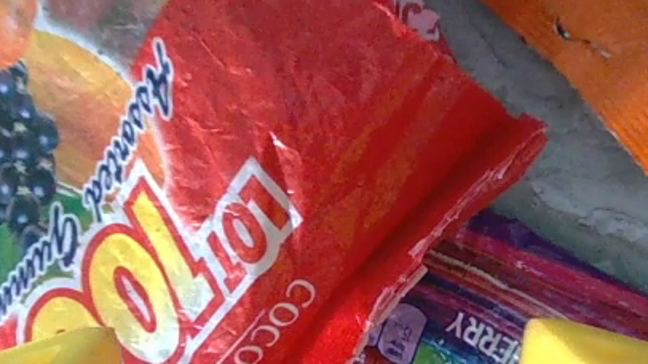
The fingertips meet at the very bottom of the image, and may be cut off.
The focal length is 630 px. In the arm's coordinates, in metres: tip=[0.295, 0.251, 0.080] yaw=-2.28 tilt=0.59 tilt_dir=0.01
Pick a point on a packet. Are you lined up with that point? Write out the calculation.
Packet: pixel (118, 79)
Spot straight below the gripper: (344, 334)
Gap right in the image ≈ -0.039 m
Gap up in the image ≈ 0.043 m
Image right, in the arm's axes = (cos(yaw), sin(yaw)) = (cos(-2.28), sin(-2.28)) = (-0.651, -0.759)
Image up, in the arm's axes = (-sin(yaw), cos(yaw)) = (0.759, -0.651)
Move = gap right × image right + gap up × image up = -0.039 × (-0.651, -0.759) + 0.043 × (0.759, -0.651) = (0.058, 0.002) m
New position = tip + move = (0.295, 0.251) + (0.058, 0.002) = (0.353, 0.253) m
Distance to move = √(0.058² + 0.002²) = 0.058 m
Lined up (within 0.02 m)? 0.058 ≥ 0.02, so no
